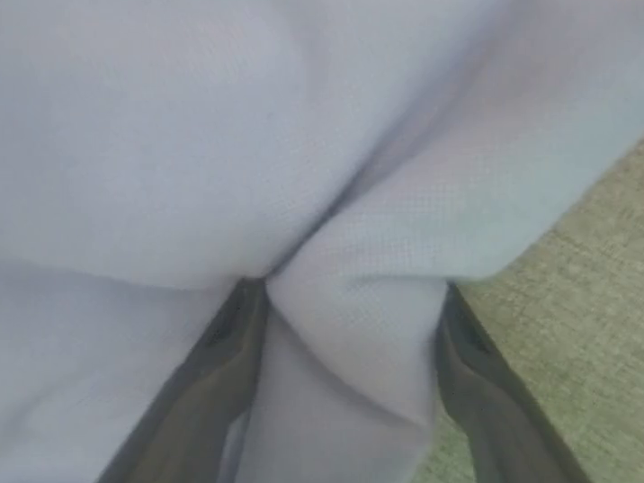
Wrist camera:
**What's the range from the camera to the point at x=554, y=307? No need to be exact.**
3 in

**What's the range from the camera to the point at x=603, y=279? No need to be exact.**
3 in

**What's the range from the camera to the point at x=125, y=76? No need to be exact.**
4 in

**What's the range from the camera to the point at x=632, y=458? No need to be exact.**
3 in

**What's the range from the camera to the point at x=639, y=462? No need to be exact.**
3 in

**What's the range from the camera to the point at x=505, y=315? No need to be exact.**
3 in

